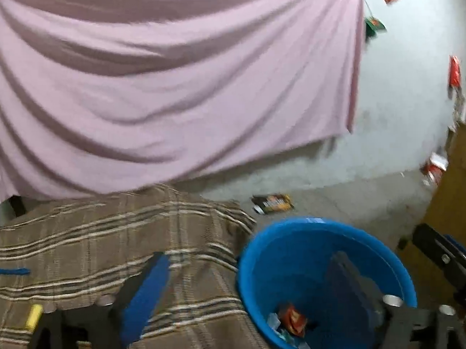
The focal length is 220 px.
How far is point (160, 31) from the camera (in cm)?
58.7
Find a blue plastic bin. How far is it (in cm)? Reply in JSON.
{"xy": [282, 251], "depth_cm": 36.3}
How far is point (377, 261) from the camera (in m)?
0.32
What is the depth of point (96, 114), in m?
0.63
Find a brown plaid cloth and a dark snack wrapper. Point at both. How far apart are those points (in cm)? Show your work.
Brown plaid cloth: pixel (102, 240), depth ≈ 20.9 cm
Dark snack wrapper: pixel (273, 203), depth ≈ 119.6 cm
Gap across the image ≈ 30.9 cm
Depth gap = 119.6 - 20.9 = 98.7 cm
Distance = √(gap across the image² + depth gap²) = √(30.9² + 98.7²) = 103.4 cm
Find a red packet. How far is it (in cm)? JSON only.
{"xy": [292, 319], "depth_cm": 42.3}
